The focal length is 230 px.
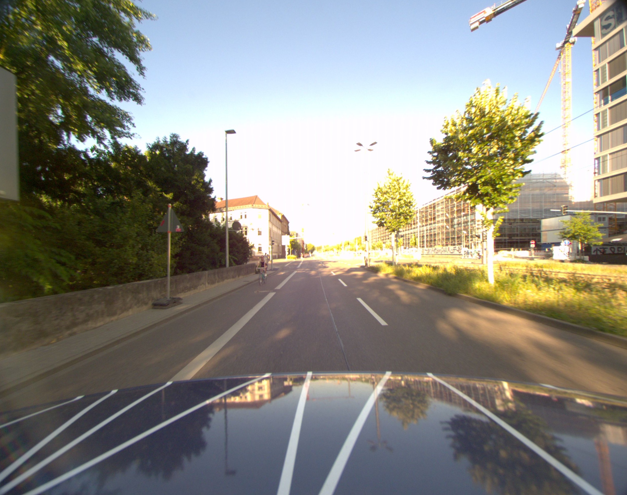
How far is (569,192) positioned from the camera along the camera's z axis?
6196 centimetres

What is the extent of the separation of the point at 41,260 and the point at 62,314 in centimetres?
212

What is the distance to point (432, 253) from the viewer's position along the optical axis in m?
72.9

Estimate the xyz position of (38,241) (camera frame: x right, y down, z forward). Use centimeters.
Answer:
(-720, -15, 598)

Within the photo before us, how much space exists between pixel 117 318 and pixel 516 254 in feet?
207

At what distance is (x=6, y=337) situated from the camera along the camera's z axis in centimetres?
334

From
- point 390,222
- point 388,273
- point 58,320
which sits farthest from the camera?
point 390,222

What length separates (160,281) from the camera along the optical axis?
7428mm

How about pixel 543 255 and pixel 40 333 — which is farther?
pixel 543 255

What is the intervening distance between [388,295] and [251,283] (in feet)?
25.7

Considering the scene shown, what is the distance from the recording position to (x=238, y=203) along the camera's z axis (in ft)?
190

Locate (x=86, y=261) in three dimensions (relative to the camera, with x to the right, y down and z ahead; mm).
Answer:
(-6325, 394, 6377)

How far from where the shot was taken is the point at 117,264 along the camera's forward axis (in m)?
6.67

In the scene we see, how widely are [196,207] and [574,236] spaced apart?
47562 millimetres

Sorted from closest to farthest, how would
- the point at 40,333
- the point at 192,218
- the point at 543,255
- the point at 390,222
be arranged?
the point at 40,333
the point at 192,218
the point at 390,222
the point at 543,255

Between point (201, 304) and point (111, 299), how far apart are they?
2784mm

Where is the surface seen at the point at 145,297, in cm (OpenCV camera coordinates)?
(-455, 135, 617)

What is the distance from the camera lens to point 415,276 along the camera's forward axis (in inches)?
459

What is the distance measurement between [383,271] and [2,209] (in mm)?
15439

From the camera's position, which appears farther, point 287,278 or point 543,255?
point 543,255

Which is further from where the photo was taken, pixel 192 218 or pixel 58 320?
pixel 192 218

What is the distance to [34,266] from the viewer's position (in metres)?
4.37

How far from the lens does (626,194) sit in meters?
30.6
